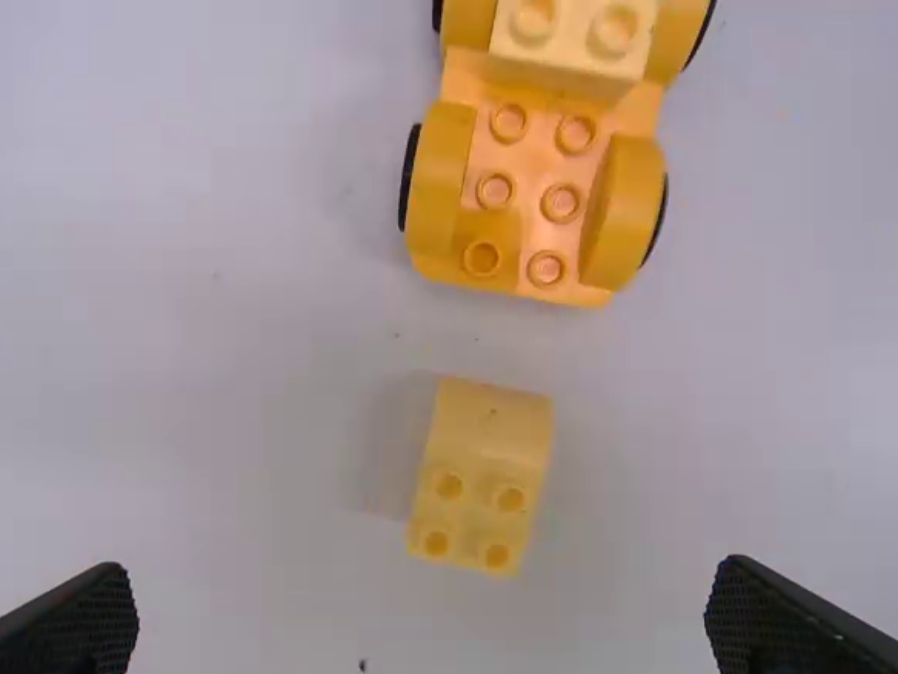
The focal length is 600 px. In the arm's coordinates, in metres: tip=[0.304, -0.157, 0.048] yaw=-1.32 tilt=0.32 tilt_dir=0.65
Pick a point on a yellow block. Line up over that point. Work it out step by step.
Yellow block: at (483, 476)
Where the gripper would land: (451, 476)
Error right in the image ≈ 0.007 m
Error up in the image ≈ -0.001 m
Image right, in the arm's axes = (cos(yaw), sin(yaw)) = (cos(-1.32), sin(-1.32)) = (0.248, -0.969)
Image up, in the arm's axes = (-sin(yaw), cos(yaw)) = (0.969, 0.248)
Move = error right · image right + error up · image up = 0.007 · (0.248, -0.969) + (-0.001) · (0.969, 0.248) = (0.001, -0.007) m
Goal = tip + move = (0.304, -0.157) + (0.001, -0.007) = (0.305, -0.164) m
Distance to move = √(0.001² + (-0.007)²) = 0.007 m
Already lined up (within 0.02 m)? 0.007 < 0.02, so yes
